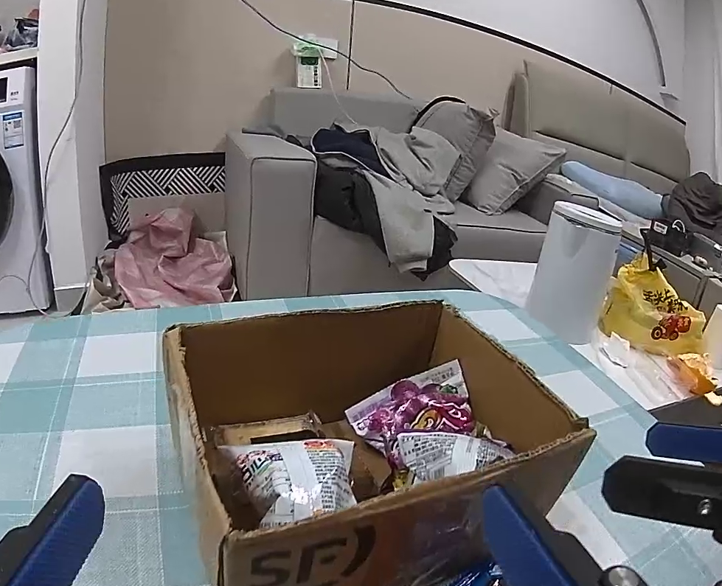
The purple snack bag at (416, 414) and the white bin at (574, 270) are 0.56 meters apart.
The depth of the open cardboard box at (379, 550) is 0.17 meters.
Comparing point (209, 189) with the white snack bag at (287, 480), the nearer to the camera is the white snack bag at (287, 480).
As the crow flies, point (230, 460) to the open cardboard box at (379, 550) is 0.10 meters.
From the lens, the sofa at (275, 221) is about 1.26 meters away.
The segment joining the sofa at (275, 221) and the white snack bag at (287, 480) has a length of 1.11 meters.
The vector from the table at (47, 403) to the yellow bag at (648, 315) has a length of 0.95 meters.
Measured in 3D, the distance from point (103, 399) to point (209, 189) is 1.70 meters.
